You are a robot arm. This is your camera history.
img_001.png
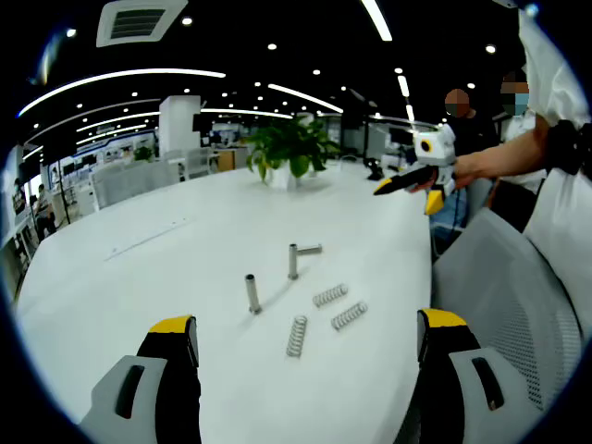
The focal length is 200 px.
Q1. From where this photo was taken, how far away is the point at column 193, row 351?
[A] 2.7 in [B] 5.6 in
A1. A

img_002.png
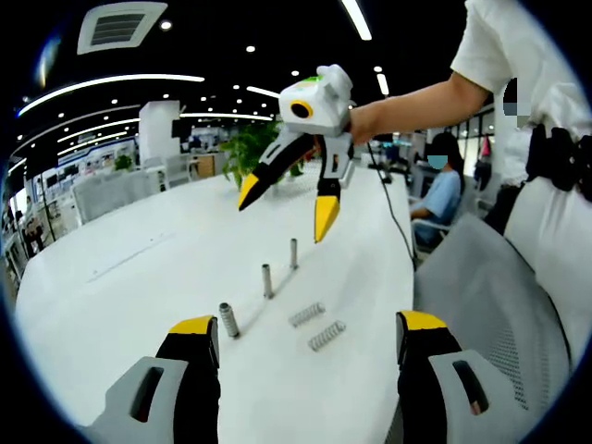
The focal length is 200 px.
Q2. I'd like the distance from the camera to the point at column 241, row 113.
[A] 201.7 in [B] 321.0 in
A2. A

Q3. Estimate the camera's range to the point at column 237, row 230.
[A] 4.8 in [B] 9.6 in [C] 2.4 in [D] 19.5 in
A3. D

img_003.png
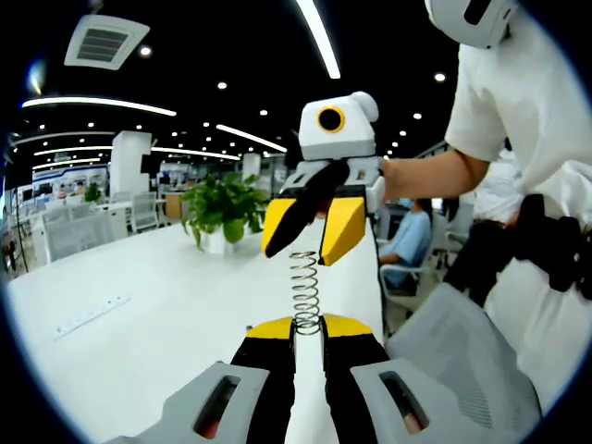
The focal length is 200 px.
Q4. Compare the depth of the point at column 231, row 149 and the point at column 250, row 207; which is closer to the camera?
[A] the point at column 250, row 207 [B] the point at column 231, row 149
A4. A

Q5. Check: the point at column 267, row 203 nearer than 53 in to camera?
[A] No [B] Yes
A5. B

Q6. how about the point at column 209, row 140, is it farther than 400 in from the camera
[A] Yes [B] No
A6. B

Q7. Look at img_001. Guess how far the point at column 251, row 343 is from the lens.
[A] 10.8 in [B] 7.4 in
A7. B

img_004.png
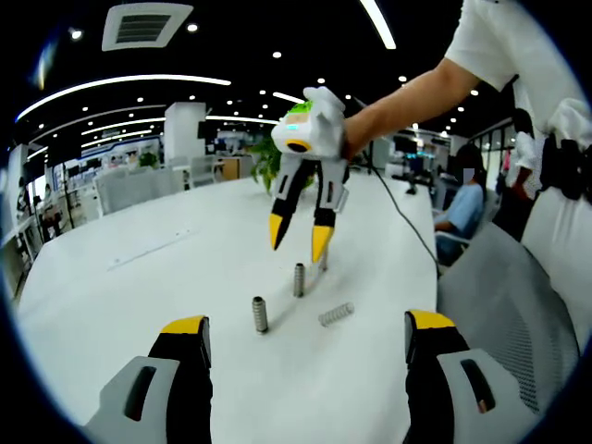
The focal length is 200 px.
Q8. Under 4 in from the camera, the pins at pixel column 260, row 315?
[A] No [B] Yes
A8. A

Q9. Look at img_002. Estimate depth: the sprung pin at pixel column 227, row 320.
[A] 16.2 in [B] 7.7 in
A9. B

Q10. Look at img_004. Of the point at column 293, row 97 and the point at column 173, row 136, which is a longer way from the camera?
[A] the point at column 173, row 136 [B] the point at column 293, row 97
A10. B

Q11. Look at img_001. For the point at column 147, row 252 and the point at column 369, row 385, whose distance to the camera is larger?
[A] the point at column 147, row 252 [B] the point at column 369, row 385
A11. A

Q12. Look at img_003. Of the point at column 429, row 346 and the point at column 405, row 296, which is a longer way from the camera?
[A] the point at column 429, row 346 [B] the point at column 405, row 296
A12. B

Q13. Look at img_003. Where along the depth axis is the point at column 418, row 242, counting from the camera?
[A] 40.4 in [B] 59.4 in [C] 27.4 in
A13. A

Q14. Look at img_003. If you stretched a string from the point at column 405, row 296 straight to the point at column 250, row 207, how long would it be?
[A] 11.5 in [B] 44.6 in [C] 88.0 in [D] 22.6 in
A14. B

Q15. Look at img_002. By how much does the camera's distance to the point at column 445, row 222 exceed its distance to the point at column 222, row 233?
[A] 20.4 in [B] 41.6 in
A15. A

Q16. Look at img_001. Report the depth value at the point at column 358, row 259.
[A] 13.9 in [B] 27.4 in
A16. A

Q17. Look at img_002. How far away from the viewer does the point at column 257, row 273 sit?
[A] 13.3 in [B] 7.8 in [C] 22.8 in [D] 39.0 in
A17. A

